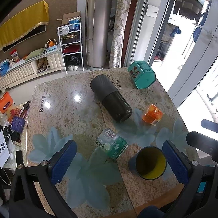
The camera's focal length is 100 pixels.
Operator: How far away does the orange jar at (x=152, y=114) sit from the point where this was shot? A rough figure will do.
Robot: Approximately 32 cm
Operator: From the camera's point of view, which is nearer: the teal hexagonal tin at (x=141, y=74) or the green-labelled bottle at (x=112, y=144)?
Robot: The green-labelled bottle
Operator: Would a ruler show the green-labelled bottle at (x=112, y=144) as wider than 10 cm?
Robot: No
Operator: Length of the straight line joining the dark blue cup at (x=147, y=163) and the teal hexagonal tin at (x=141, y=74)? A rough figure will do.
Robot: Approximately 32 cm
